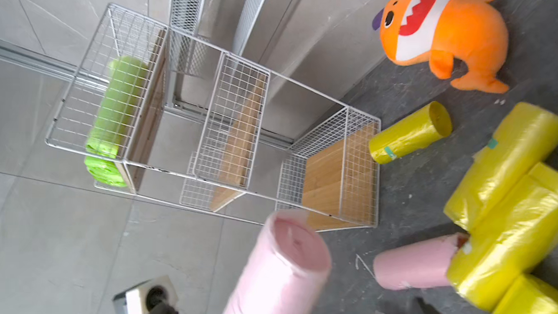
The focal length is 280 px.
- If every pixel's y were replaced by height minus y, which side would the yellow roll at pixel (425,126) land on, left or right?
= right
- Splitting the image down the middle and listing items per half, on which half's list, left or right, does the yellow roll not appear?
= left
